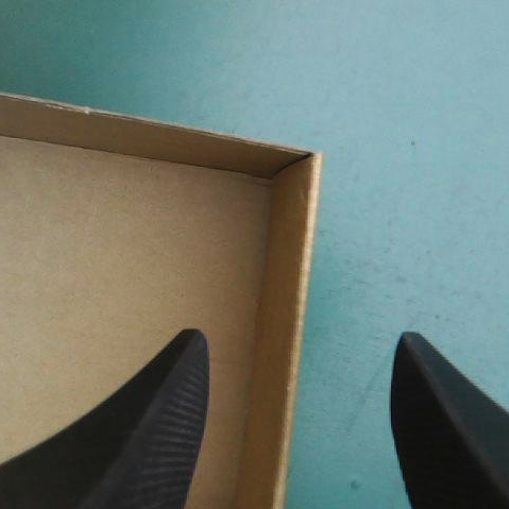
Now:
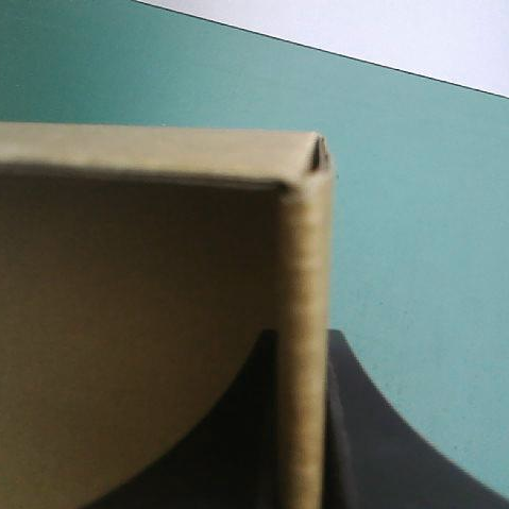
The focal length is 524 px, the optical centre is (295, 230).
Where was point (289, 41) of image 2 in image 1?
out of view
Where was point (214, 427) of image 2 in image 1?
on the gripper
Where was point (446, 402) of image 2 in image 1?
out of view
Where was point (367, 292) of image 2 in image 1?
out of view
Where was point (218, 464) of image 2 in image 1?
on the gripper
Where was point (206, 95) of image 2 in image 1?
out of view
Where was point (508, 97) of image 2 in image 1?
out of view
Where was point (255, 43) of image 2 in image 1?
out of view
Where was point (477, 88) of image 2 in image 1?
out of view
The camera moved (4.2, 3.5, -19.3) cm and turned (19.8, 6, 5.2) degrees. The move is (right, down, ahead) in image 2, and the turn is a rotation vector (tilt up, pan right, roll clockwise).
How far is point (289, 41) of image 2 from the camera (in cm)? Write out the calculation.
In image 1: out of view, so can't triangulate
Depth by eye ≈ 54.0 cm
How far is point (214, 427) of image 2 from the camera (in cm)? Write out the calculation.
In image 1: it moves with the camera, so can't triangulate
Depth by eye ≈ 7.9 cm
